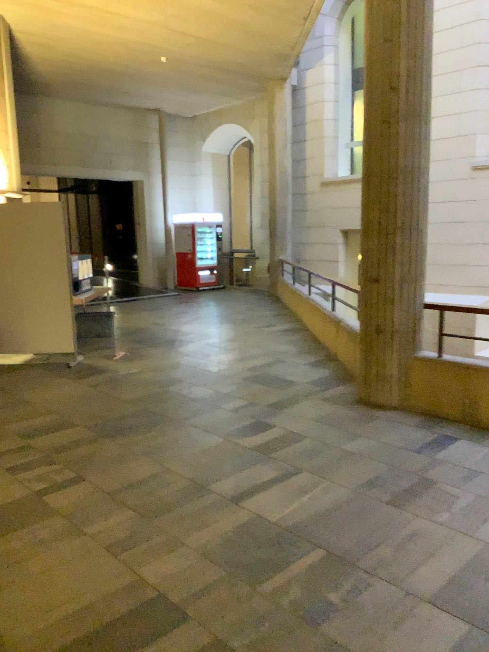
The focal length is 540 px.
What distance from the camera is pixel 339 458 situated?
3682 millimetres

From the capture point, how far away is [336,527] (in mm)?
2842

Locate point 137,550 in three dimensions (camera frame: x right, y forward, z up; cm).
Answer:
(-52, 268, -114)

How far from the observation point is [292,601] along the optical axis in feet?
7.48

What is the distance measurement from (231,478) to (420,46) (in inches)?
141

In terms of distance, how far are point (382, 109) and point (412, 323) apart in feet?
5.73

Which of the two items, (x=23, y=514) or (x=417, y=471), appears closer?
(x=23, y=514)

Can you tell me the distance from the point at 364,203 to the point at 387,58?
1115 millimetres

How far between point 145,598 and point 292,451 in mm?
1702

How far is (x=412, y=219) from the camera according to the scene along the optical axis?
14.5ft

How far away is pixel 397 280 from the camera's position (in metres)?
4.54

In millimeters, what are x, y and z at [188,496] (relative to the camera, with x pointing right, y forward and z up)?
(-322, 3193, -1042)

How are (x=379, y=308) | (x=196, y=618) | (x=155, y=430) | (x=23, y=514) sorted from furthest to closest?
(x=379, y=308)
(x=155, y=430)
(x=23, y=514)
(x=196, y=618)

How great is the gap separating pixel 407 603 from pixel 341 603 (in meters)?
0.27

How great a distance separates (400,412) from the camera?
4.57 m

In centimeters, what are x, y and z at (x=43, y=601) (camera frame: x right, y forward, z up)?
(-85, 233, -120)

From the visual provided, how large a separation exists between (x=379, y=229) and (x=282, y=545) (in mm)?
2741

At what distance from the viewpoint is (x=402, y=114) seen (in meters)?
4.34

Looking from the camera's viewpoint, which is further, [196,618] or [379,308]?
[379,308]

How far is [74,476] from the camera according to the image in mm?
3502

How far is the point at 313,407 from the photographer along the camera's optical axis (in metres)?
4.70

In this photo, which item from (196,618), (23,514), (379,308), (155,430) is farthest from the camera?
(379,308)
